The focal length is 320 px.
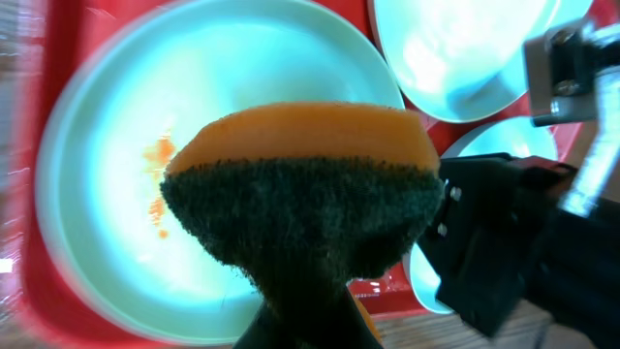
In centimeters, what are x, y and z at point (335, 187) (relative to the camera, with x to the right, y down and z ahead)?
(0.5, 0.2, 6.0)

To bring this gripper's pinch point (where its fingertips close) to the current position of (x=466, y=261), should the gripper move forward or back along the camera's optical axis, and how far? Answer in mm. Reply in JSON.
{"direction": "forward", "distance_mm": 39}

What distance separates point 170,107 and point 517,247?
158 millimetres

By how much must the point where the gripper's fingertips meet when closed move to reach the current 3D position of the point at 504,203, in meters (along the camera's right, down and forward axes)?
(0.080, -0.022, 0.033)

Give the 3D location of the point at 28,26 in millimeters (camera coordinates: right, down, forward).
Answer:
(-100, -53, 111)

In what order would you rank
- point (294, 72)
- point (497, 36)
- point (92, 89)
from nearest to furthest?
1. point (92, 89)
2. point (294, 72)
3. point (497, 36)

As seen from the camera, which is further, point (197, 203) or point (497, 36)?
point (497, 36)

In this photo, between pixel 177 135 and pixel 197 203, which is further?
pixel 177 135

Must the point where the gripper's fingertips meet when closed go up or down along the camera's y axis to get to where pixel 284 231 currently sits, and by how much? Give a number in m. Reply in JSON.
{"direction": "up", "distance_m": 0.023}

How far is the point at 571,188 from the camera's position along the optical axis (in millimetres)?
123

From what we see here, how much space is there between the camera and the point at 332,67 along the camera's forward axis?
169mm

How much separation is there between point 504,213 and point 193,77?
0.146m

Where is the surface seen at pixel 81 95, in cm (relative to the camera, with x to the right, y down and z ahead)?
(-9.3, -3.3, 12.7)

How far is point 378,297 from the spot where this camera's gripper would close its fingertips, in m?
0.189

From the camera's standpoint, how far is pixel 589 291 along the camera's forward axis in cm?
11.6

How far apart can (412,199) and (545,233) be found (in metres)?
0.090

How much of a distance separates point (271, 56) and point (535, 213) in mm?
132

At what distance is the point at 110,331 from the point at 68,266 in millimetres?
41

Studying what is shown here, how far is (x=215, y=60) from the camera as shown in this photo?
144 mm

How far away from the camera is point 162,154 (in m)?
0.148

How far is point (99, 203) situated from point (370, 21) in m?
0.165

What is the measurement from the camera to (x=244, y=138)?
65 mm

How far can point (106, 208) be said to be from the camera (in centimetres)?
14.5

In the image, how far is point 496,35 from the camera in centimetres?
21.6

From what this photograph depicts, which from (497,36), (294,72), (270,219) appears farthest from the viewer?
(497,36)

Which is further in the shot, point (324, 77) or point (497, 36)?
point (497, 36)

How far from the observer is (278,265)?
65 millimetres
